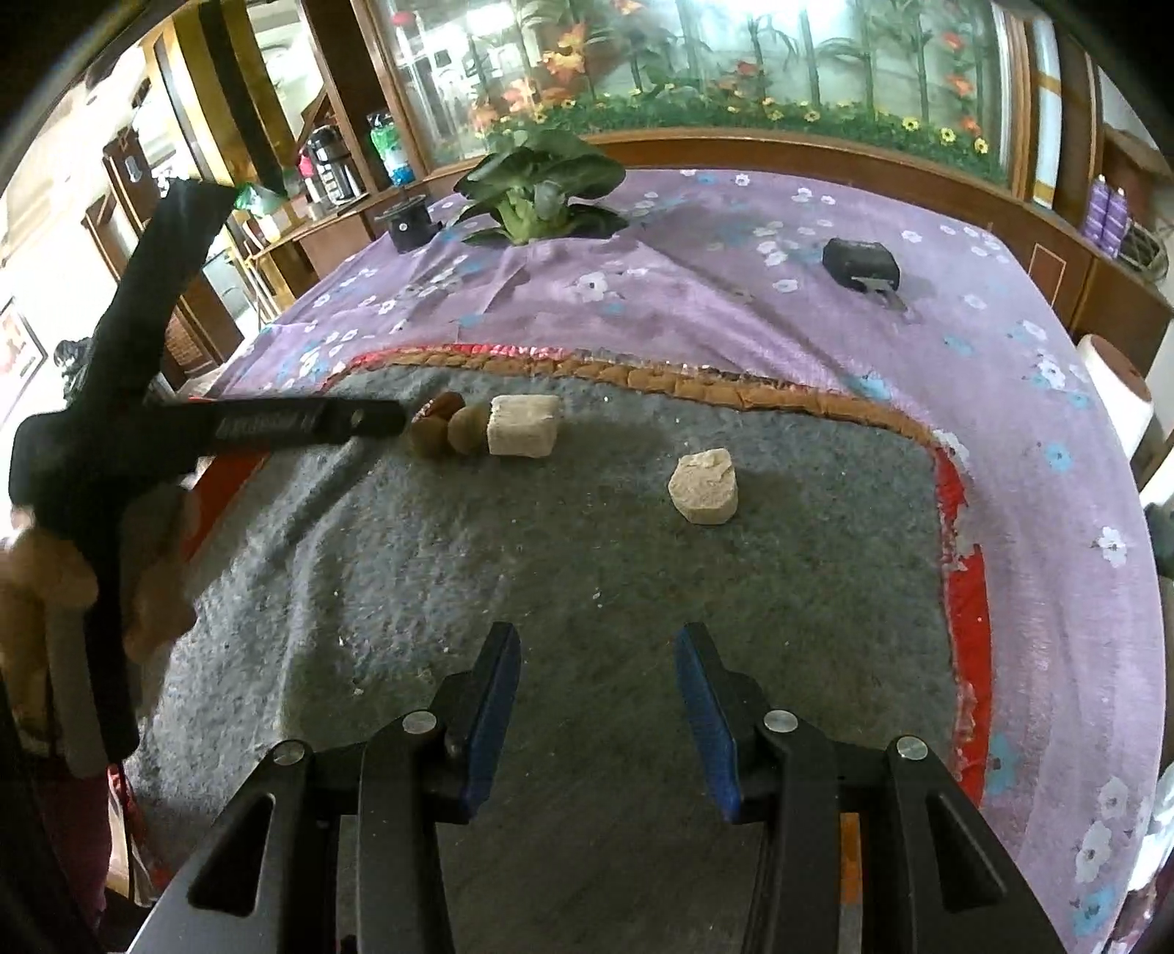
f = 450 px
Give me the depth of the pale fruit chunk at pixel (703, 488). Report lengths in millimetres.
159 mm, roughly.
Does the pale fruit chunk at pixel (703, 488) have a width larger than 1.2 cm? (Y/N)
Y.
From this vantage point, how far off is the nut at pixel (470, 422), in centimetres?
I'd estimate 19.5 cm.
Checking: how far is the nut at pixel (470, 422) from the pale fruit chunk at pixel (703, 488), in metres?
Roughly 0.106 m.
